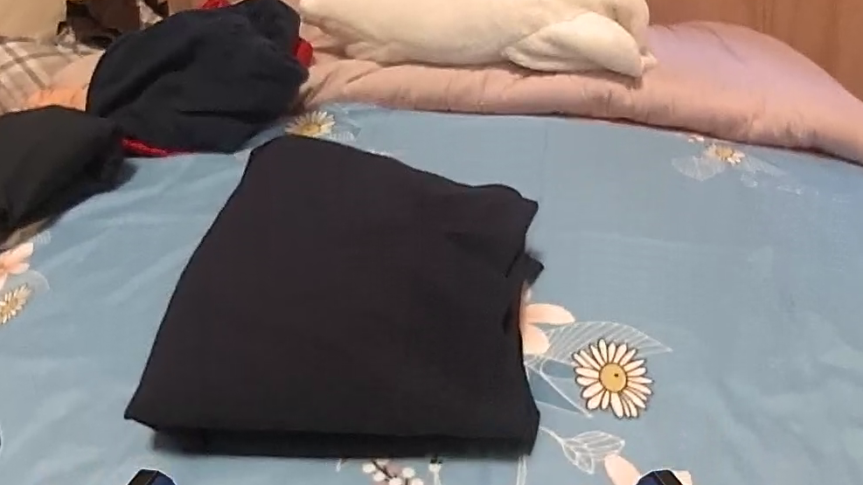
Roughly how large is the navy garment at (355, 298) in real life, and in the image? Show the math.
Actual span ≈ 21.3 cm
Edges: (173, 292), (521, 304)
Span in the image = √((521 - 173)² + (304 - 292)²) = 348 px
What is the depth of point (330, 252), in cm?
33.6
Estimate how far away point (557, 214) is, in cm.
44.7
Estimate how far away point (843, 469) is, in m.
0.226
